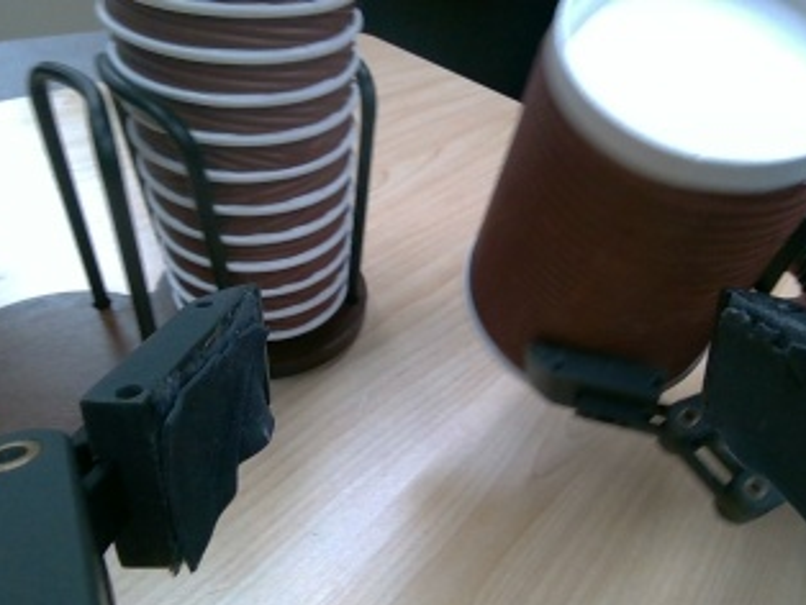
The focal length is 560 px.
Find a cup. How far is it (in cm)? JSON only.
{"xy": [696, 175], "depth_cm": 11.8}
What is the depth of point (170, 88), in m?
0.178
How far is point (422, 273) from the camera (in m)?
0.340
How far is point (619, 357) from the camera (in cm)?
16.1
